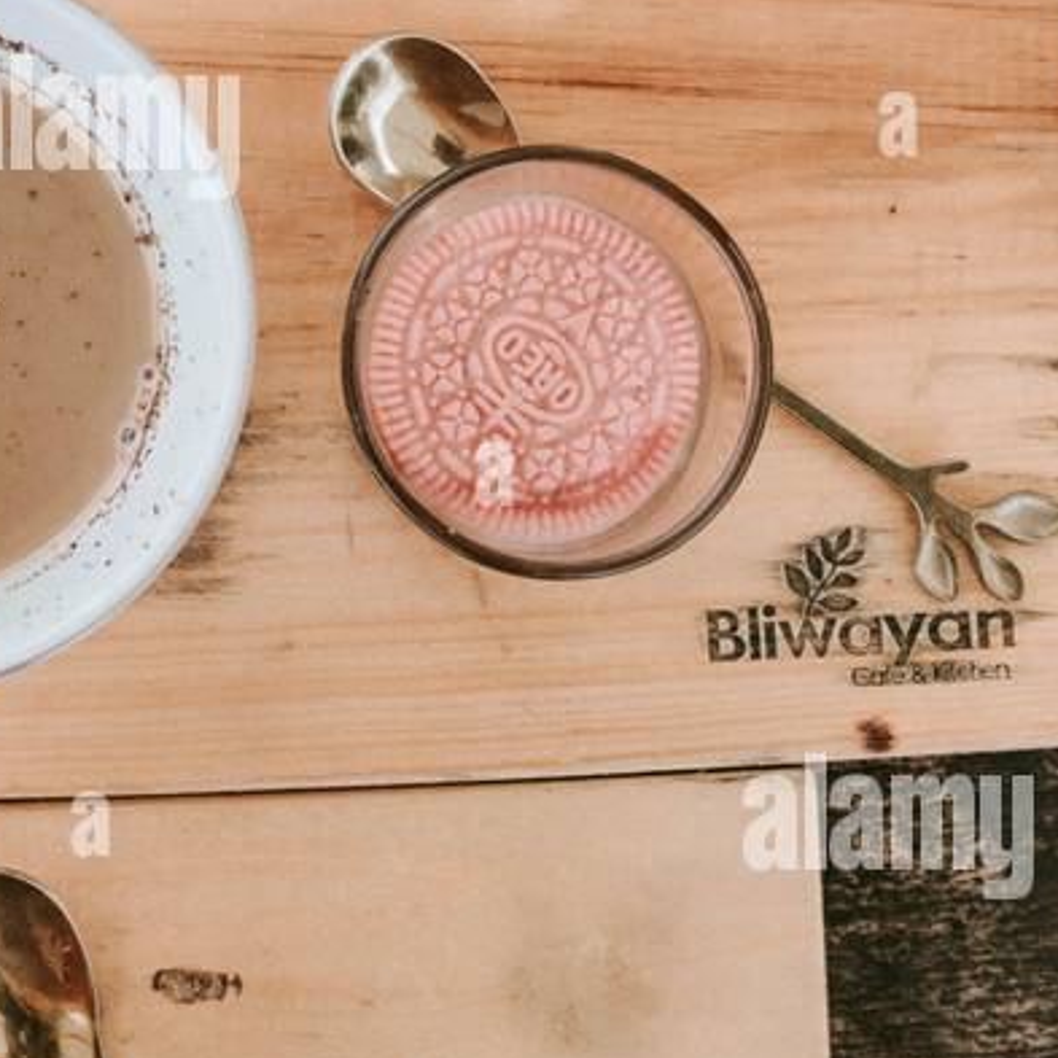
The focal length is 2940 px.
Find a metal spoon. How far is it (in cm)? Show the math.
Position in the image: (472, 117)
Edges: (345, 71), (1018, 566)
Apparent size = √((1018 − 345)² + (566 − 71)²) = 835 px
Actual size ≈ 12.3 cm
Distance = focal length × actual size / apparent size = 2940 × 12.3 / 835 = 43.3 cm
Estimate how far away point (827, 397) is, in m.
0.435
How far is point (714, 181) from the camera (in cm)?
43.7
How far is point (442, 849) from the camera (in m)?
0.435
